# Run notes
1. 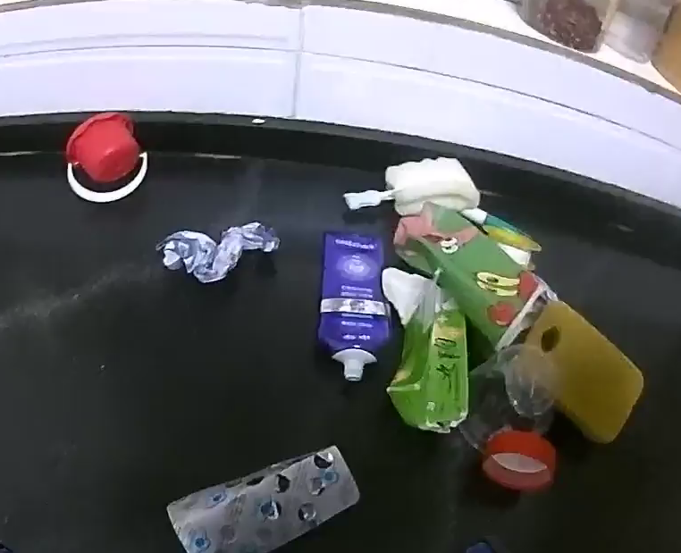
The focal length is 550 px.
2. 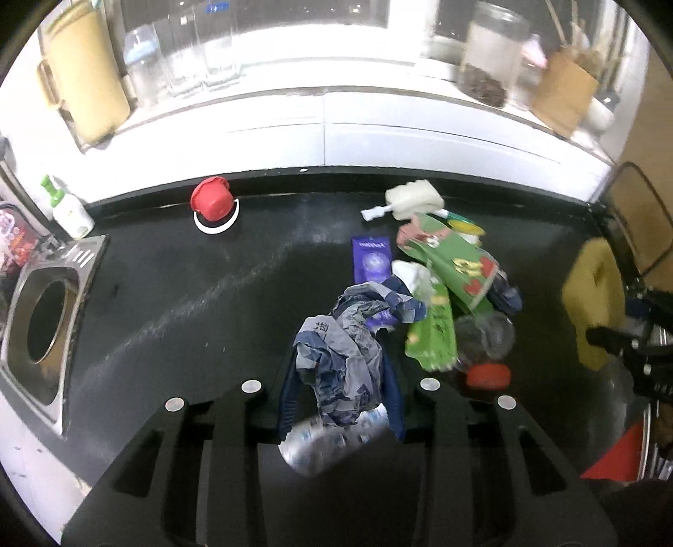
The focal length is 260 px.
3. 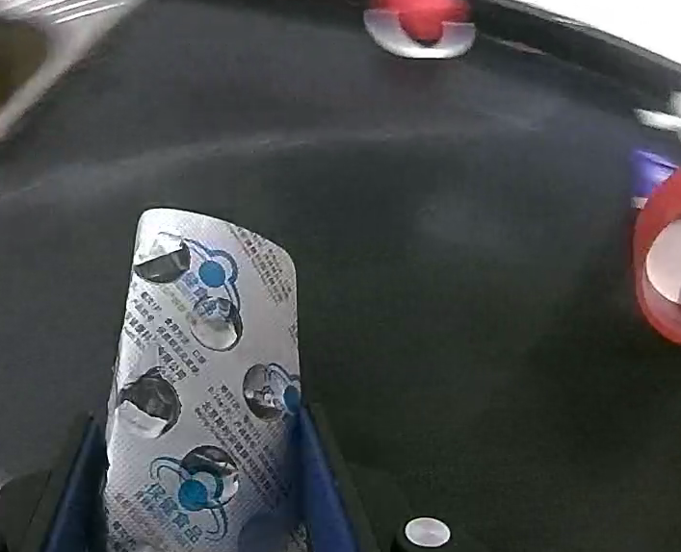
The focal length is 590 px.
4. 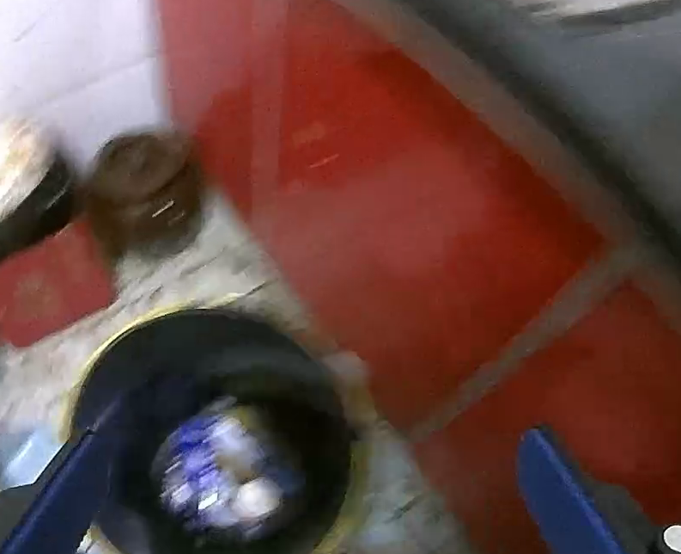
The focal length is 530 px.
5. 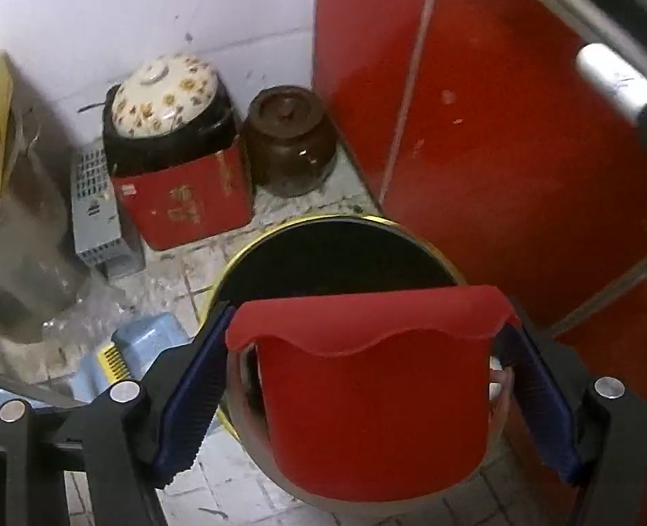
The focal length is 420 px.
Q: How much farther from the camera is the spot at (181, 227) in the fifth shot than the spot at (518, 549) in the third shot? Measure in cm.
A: 60.6 cm.
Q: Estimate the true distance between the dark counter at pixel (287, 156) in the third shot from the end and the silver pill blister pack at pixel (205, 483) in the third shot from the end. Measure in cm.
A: About 32.7 cm.
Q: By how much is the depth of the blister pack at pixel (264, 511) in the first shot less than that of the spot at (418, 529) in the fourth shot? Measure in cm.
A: 51.6 cm.
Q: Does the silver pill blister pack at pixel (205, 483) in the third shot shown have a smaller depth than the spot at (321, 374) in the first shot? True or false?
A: True.
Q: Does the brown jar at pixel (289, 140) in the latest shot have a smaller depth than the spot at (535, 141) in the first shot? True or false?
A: False.
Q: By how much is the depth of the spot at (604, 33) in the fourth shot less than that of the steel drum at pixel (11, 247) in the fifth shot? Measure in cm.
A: 35.7 cm.
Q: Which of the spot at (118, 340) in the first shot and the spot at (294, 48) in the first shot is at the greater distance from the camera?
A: The spot at (294, 48) in the first shot.
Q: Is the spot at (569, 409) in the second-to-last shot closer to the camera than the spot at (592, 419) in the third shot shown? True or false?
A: False.
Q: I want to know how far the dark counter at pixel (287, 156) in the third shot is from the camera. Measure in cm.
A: About 40.0 cm.
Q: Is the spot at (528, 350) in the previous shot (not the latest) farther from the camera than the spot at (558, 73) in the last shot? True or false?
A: True.
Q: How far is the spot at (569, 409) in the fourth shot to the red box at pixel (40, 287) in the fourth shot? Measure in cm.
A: About 78.3 cm.
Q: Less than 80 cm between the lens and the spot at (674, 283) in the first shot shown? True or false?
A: True.
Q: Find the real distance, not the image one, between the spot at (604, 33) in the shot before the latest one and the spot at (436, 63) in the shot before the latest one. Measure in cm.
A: About 11.7 cm.
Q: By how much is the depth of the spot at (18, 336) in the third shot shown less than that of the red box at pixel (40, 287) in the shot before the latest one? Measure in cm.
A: 47.5 cm.
